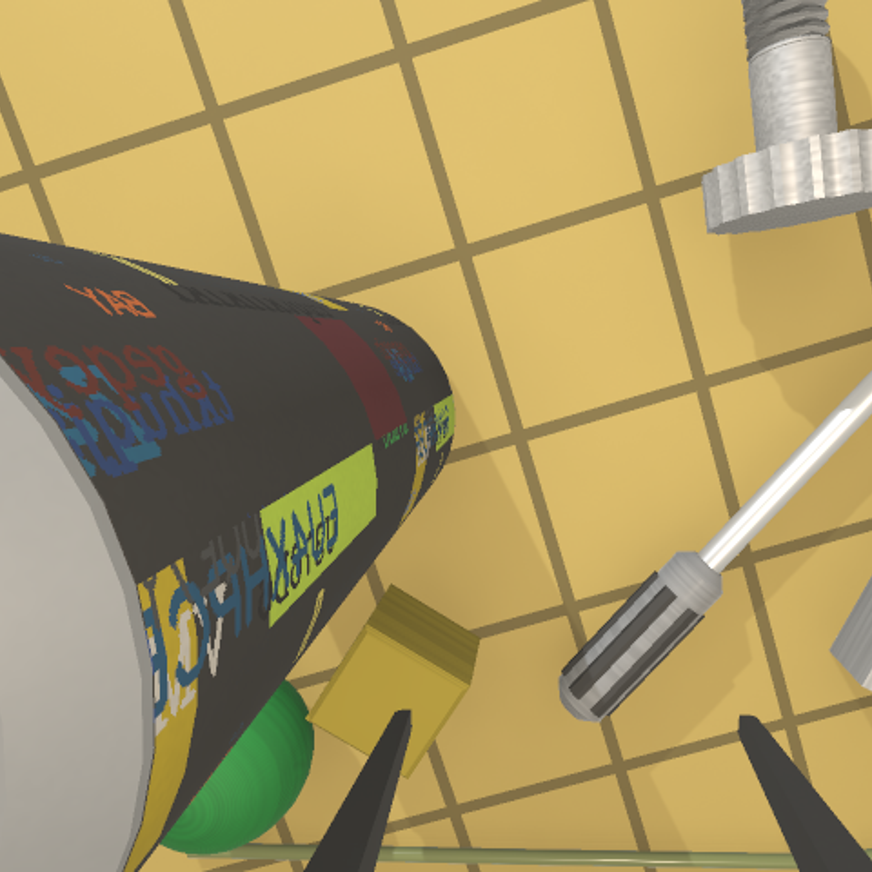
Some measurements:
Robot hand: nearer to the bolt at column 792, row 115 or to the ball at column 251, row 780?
ball
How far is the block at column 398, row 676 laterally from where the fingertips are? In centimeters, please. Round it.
4 left
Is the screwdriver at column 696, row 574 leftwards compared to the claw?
No
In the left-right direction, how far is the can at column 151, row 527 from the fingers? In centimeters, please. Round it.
3 left
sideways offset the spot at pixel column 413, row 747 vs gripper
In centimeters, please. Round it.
3 left
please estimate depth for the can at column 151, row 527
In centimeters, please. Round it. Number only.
4
